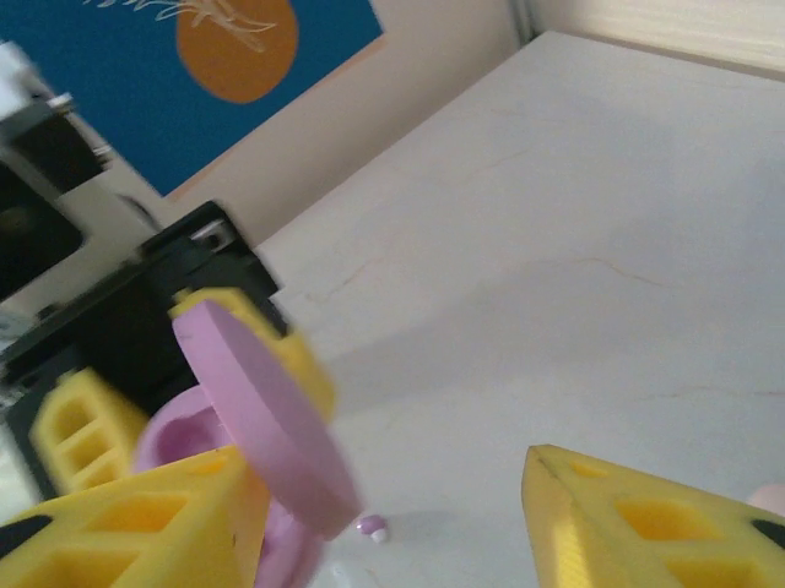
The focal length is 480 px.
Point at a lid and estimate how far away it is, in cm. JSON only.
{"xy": [268, 417], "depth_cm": 8.0}
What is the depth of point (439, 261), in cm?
57.3
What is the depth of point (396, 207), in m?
0.669
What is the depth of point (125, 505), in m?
0.070
